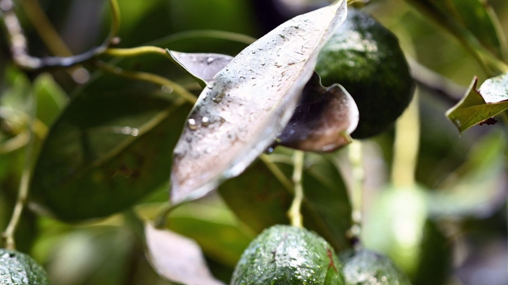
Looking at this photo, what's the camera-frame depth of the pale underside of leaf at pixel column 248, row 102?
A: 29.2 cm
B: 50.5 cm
B

